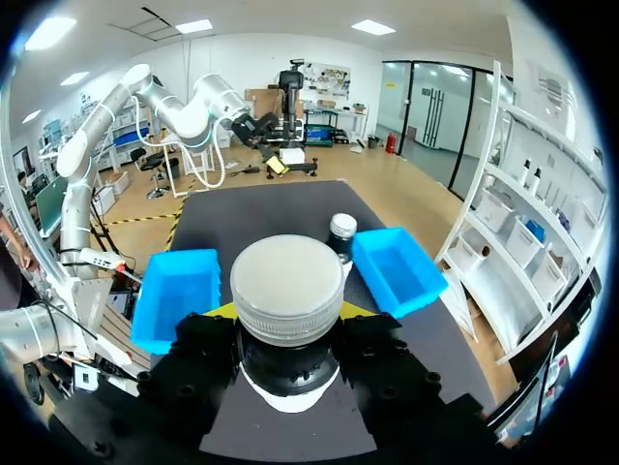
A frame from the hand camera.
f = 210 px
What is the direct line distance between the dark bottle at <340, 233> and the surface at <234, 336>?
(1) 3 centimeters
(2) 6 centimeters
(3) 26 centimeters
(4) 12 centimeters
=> (3) 26 centimeters
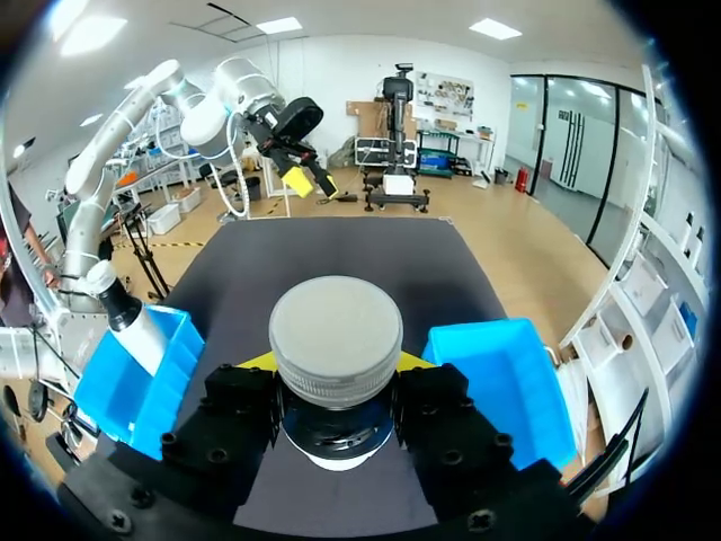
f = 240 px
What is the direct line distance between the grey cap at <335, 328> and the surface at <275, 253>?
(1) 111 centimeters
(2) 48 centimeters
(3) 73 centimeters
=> (2) 48 centimeters
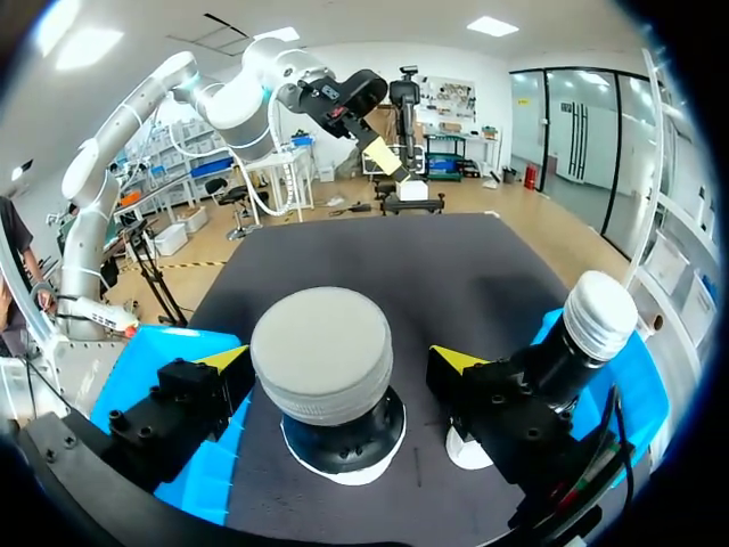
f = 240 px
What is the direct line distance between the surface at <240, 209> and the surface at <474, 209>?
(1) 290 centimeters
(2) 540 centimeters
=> (1) 290 centimeters
